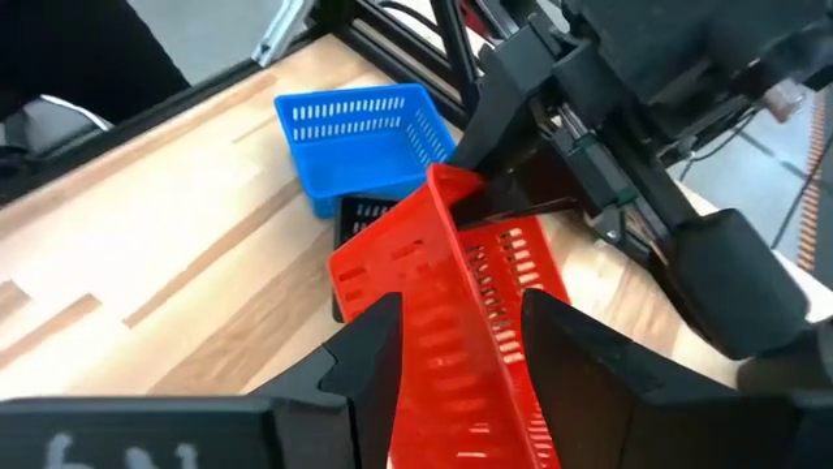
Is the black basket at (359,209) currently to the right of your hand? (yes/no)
No
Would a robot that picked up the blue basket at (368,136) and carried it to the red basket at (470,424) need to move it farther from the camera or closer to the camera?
Closer
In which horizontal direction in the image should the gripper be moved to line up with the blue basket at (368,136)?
Left
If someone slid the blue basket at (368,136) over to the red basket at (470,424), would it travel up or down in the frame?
Down
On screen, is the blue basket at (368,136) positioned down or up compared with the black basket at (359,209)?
Up
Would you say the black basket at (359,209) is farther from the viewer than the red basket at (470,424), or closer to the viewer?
Farther
